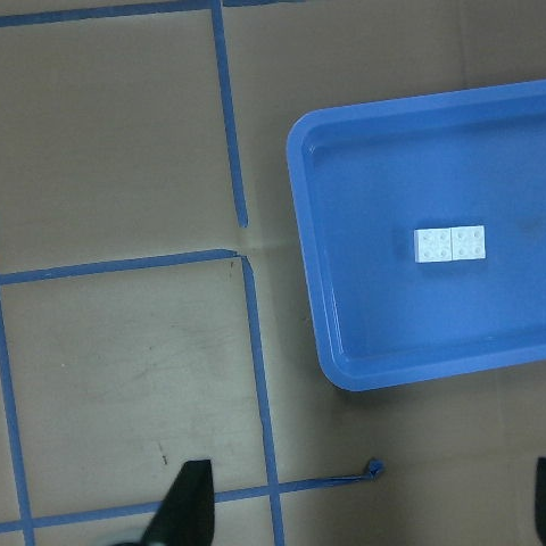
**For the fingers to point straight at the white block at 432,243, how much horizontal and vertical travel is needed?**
right: 81 mm and up: 50 mm

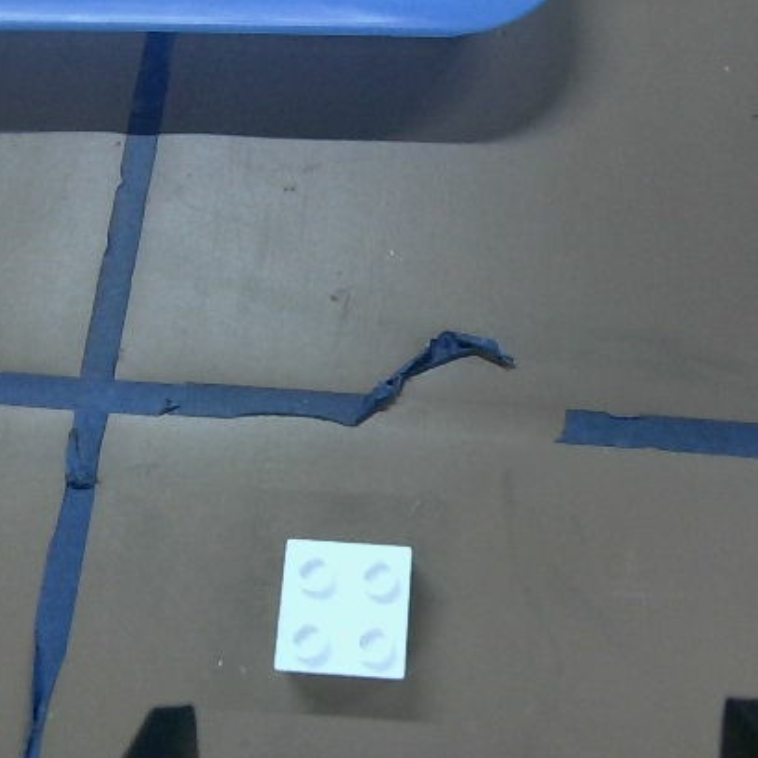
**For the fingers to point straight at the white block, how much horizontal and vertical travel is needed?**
left: 24 mm and up: 10 mm

